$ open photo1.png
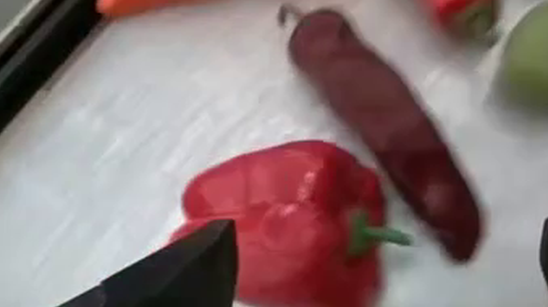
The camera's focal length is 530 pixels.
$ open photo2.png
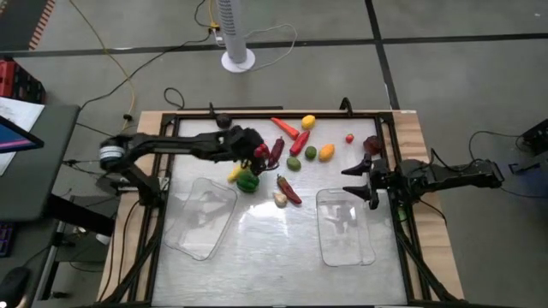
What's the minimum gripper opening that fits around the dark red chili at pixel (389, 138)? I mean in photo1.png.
1.1 inches
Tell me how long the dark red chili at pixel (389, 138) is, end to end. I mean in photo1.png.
5.1 inches
